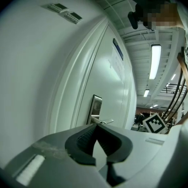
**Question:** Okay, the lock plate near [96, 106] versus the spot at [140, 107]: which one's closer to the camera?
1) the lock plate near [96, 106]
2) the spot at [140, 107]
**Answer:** 1)

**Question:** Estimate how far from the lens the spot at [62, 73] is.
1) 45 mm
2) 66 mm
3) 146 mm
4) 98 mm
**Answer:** 3)

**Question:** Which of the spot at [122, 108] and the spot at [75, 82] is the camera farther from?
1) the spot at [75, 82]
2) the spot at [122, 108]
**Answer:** 2)

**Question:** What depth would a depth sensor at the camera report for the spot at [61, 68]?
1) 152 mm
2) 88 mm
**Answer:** 1)

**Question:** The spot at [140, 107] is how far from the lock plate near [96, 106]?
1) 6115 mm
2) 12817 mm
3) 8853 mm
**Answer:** 1)

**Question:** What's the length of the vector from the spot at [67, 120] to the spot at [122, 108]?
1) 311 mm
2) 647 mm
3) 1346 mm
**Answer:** 2)

